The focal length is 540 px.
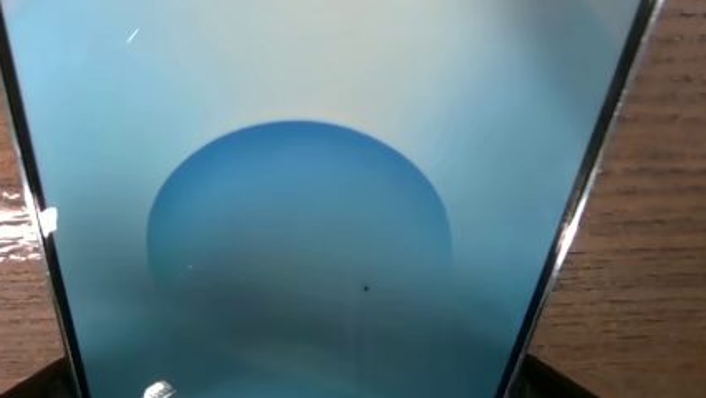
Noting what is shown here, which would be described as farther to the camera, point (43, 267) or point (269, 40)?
point (43, 267)

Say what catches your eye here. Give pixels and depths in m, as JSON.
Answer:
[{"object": "phone", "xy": [299, 191], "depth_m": 0.070}]

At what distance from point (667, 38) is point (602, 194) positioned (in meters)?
0.023

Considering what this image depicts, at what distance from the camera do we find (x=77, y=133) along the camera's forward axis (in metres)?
0.063

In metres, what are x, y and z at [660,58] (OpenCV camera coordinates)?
(0.039, -0.018, 0.072)

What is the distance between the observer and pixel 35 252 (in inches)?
3.13

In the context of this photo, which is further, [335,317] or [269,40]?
[335,317]

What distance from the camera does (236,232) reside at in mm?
72

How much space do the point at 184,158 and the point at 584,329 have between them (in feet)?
0.243

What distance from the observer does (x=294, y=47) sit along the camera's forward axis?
6.1cm

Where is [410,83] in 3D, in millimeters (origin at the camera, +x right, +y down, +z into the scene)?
(7, -14, 64)

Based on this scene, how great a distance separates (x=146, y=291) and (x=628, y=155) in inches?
2.81

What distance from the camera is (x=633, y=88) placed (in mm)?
74

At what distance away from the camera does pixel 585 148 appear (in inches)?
2.83

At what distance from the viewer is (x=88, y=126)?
63 mm

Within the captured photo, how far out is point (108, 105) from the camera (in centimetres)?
6.2
